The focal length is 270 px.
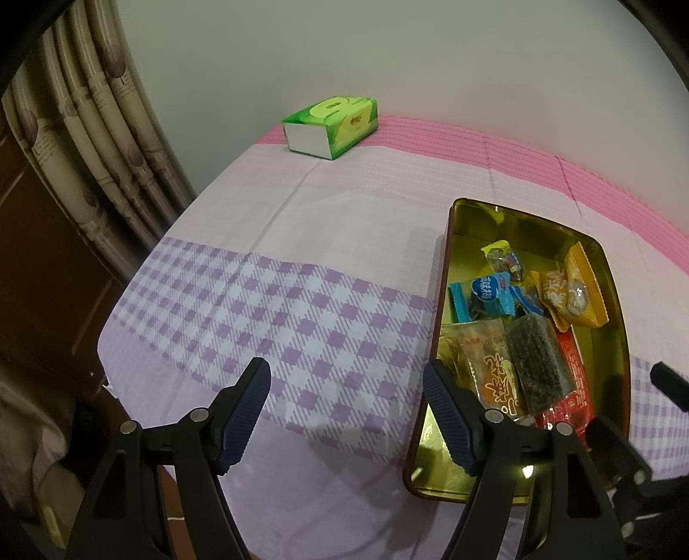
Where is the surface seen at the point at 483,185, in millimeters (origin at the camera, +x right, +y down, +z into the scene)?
(183, -140, 296)

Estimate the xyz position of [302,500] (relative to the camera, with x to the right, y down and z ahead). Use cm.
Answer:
(-2.9, 14.5, 13.9)

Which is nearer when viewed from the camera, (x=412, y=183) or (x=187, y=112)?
(x=412, y=183)

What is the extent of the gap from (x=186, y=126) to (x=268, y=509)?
35.88 inches

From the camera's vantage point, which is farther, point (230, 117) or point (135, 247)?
point (135, 247)

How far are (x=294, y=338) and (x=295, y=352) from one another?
1.1 cm

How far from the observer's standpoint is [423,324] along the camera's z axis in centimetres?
20.6

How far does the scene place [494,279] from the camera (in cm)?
18.5

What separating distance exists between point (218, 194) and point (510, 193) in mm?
413

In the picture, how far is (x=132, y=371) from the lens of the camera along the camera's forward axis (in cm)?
20.1

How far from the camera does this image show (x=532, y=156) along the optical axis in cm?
33.7

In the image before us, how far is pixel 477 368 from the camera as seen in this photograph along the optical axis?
13.9 cm

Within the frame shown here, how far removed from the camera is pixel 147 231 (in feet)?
2.313

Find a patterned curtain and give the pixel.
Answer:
[86,142]

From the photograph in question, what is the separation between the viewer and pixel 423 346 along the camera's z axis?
19.6cm

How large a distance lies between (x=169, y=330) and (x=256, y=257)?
4.73 inches

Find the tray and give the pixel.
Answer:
[448, 267]

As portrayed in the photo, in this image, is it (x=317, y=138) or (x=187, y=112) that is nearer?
(x=317, y=138)

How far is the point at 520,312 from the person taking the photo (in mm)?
172

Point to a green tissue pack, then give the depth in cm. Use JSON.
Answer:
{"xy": [332, 125], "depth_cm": 31.3}
